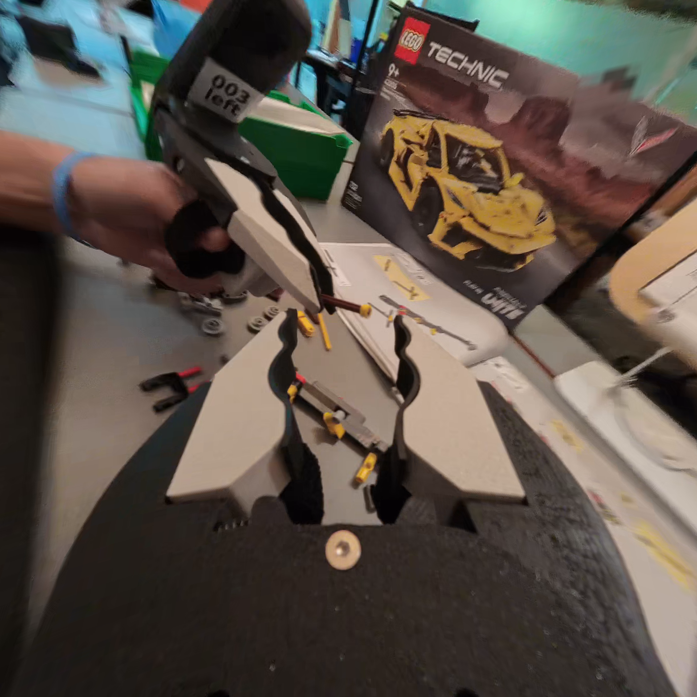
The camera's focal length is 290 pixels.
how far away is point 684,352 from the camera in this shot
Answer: The depth is 27.8 centimetres.
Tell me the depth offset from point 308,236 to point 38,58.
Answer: It's 36.4 centimetres farther away.
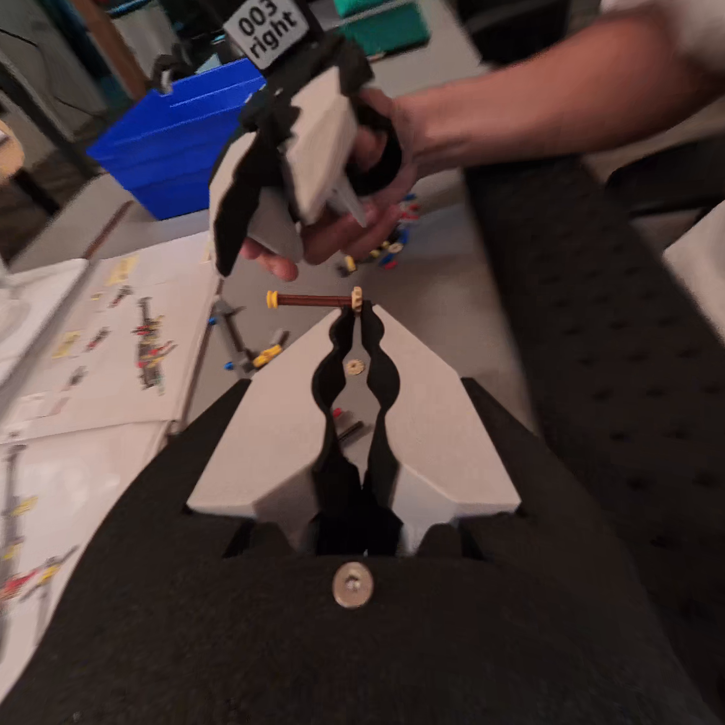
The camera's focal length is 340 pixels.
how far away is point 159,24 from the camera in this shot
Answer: The depth is 364.0 centimetres.
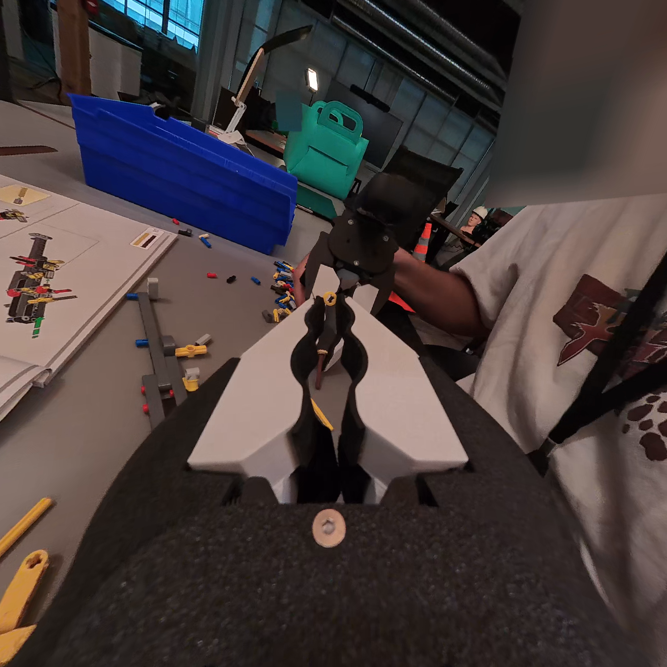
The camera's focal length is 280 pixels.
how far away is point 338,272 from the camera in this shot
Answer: The depth is 30.4 centimetres.
